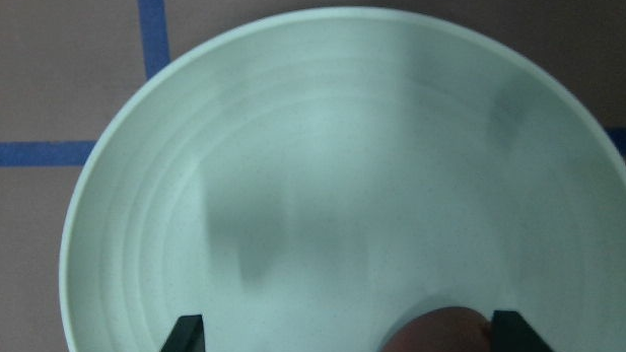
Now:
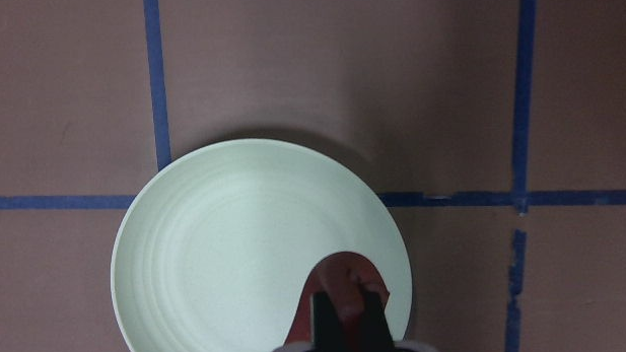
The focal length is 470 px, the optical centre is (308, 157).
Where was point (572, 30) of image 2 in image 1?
out of view
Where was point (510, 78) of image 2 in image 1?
out of view
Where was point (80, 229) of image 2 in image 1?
[14, 204]
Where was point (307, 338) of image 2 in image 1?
on the gripper
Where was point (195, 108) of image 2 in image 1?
out of view
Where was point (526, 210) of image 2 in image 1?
out of view
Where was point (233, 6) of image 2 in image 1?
out of view
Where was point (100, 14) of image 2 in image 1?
out of view
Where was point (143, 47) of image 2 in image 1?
out of view
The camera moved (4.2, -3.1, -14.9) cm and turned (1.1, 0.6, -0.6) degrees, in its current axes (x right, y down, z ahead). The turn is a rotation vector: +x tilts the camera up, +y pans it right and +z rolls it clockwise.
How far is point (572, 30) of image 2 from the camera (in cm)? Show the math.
Same point in image 1: out of view, so can't triangulate
Depth by eye ≈ 29.3 cm
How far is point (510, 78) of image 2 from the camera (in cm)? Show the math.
Same point in image 1: out of view, so can't triangulate
Depth by eye ≈ 30.0 cm
